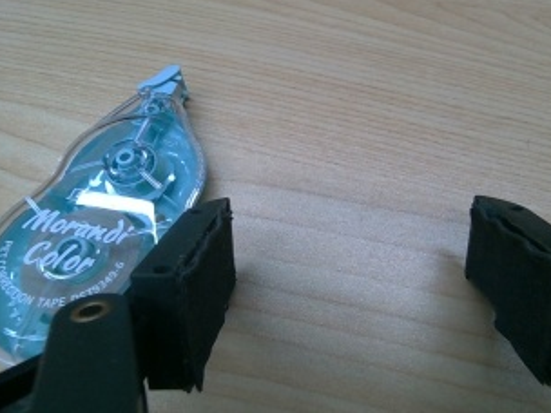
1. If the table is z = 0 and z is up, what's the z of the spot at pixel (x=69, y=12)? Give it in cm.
Around 0.0cm
